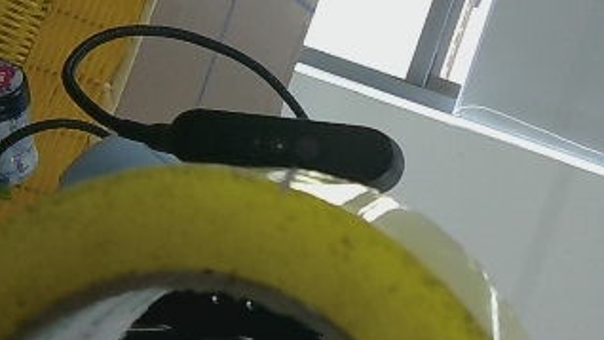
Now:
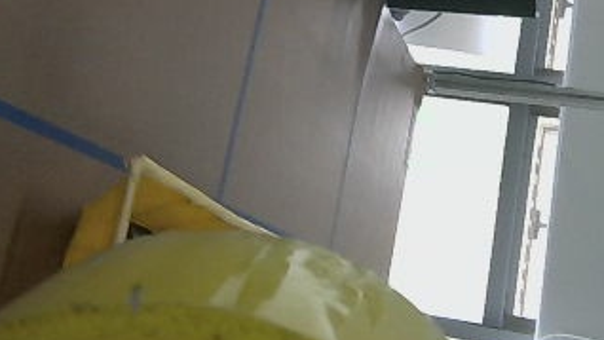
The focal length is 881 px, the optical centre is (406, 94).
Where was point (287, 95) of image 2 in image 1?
out of view
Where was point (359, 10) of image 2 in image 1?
out of view
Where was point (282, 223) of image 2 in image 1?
out of view
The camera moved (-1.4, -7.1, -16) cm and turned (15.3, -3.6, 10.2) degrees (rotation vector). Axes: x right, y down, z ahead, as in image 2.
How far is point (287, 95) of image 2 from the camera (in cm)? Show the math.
In image 1: out of view, so can't triangulate
Depth ≈ 103.4 cm
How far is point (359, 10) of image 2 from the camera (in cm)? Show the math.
In image 1: out of view, so can't triangulate
Depth ≈ 126.9 cm
